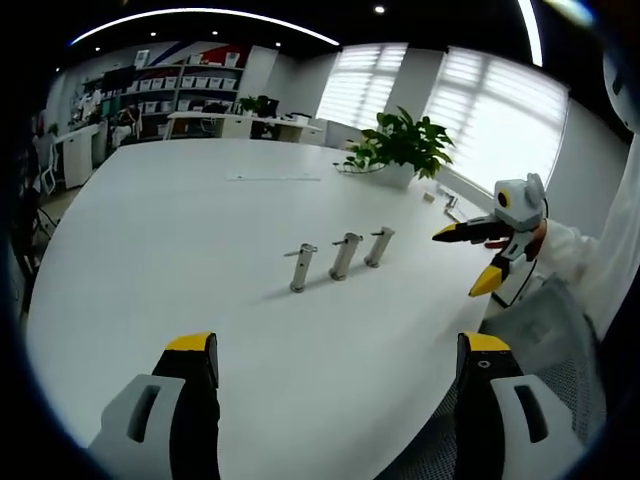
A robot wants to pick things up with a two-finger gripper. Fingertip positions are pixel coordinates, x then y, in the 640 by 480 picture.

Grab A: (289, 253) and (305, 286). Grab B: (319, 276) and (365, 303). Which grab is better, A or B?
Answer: A

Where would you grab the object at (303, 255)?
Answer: [[279, 256], [321, 282]]

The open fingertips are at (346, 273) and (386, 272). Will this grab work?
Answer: No

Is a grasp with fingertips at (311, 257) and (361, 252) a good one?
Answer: Yes

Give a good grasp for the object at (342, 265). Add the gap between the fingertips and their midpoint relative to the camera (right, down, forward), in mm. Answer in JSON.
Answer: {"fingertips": [[335, 249], [355, 262]], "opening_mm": 33, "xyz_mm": [16, 15, 278]}

